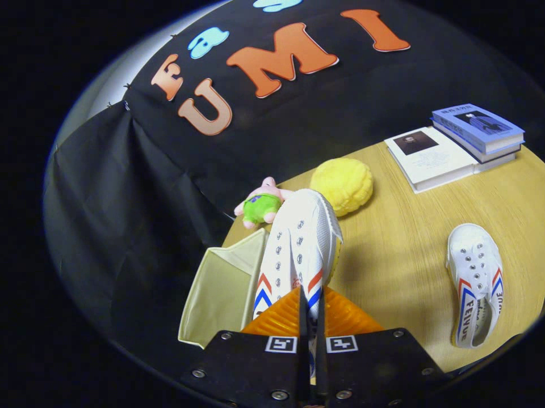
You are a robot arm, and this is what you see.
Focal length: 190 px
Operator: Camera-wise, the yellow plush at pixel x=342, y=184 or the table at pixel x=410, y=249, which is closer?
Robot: I'd say the table.
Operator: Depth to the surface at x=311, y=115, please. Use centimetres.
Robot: The surface at x=311, y=115 sits about 67.4 centimetres away.
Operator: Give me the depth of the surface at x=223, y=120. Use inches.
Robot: It's about 31.7 inches away.
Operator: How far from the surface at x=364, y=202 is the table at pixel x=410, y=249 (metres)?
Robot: Straight line: 0.170 metres.
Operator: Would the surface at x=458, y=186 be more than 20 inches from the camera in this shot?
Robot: No.
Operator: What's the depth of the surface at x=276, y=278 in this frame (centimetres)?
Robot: Roughly 15.4 centimetres from the viewpoint.
